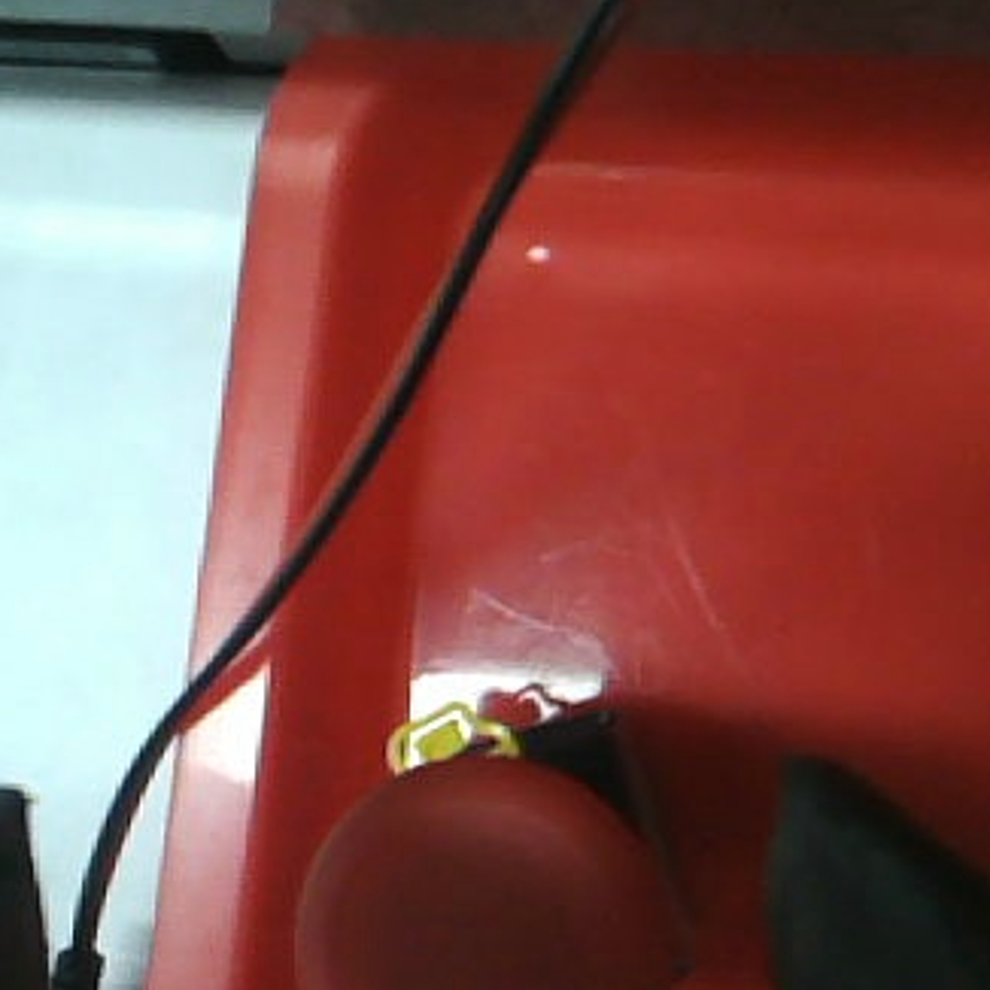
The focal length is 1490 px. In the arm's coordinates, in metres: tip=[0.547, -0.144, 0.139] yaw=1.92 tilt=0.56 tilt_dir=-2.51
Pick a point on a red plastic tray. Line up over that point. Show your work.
Red plastic tray: pixel (894, 417)
Spot straight below the gripper: (489, 858)
Gap right in the image ≈ 0.052 m
Gap up in the image ≈ 0.057 m
Image right, in the arm's axes = (cos(yaw), sin(yaw)) = (cos(1.92), sin(1.92)) = (-0.342, 0.940)
Image up, in the arm's axes = (-sin(yaw), cos(yaw)) = (-0.940, -0.342)
Move = gap right * image right + gap up * image up = 0.052 * (-0.342, 0.940) + 0.057 * (-0.940, -0.342) = (-0.071, 0.029) m
New position = tip + move = (0.547, -0.144) + (-0.071, 0.029) = (0.476, -0.115) m
Length of the move = sqrt((-0.071)^2 + 0.029^2) = 0.077 m
Lined up before the move (within 0.02 m)? 0.077 >= 0.02, so no
